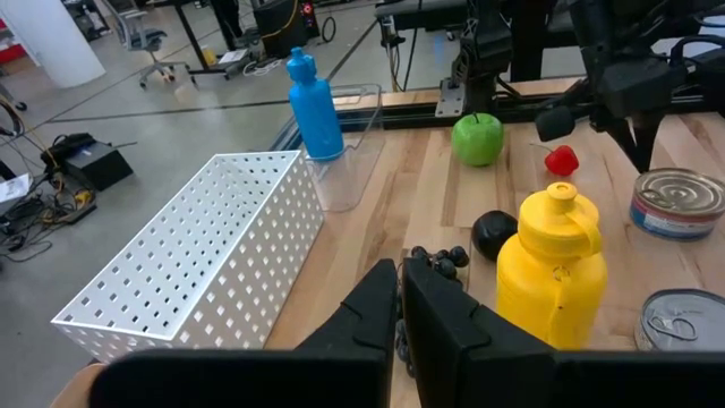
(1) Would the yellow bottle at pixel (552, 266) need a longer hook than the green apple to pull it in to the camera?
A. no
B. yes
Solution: A
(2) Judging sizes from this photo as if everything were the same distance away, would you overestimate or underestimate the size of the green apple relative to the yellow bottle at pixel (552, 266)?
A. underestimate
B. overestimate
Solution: A
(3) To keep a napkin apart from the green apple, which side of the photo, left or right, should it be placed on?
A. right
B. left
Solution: B
